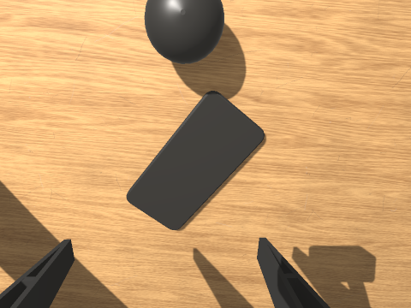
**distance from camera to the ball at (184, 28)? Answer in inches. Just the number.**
6

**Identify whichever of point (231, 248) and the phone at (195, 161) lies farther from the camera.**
point (231, 248)

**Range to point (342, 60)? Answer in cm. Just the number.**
21

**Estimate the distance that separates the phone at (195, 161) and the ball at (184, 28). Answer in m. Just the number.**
0.12

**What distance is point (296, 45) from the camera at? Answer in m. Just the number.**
0.20

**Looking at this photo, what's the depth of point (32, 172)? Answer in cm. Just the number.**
23

